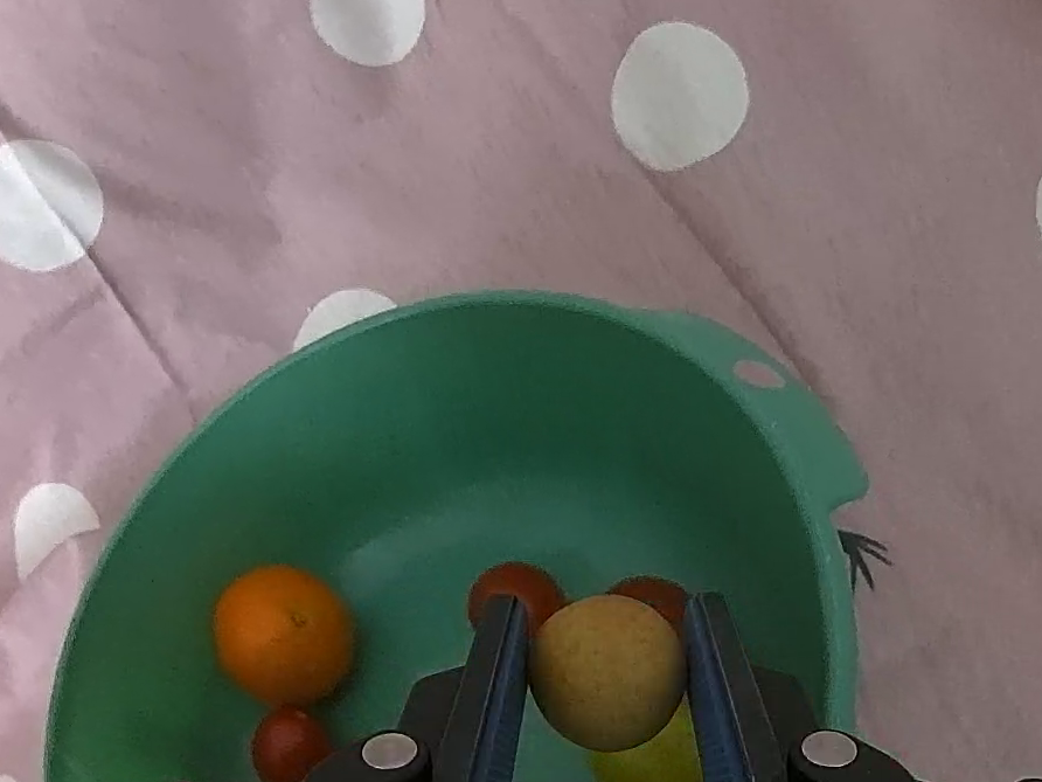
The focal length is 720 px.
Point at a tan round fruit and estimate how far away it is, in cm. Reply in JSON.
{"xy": [606, 664], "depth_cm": 10.8}
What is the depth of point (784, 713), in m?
0.092
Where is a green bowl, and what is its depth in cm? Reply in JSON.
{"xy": [599, 443], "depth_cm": 20.7}
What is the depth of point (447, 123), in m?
0.332
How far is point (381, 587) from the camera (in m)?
0.229
